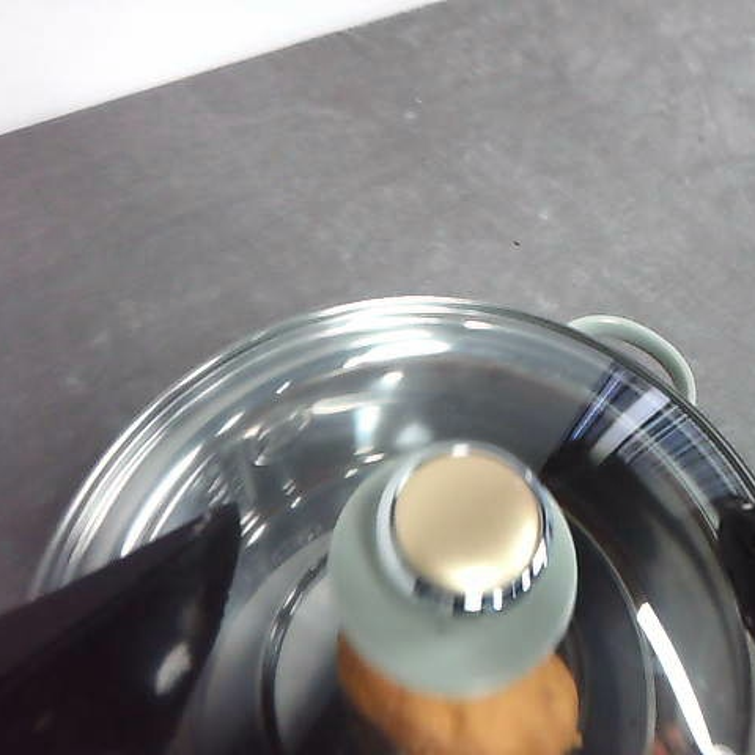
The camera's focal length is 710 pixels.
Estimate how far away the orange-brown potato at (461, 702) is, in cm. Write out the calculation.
True size ≈ 8.4 cm
Endpoints: (346, 694), (578, 711)
Size in the image = √((578 − 346)² + (711 − 694)²) = 233 px
Distance from the camera = focal length × true size ÷ size in the image = 710 × 8.4 ÷ 233 = 25.6 cm
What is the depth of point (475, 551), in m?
0.18
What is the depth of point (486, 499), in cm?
19.0
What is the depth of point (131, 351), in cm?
42.8
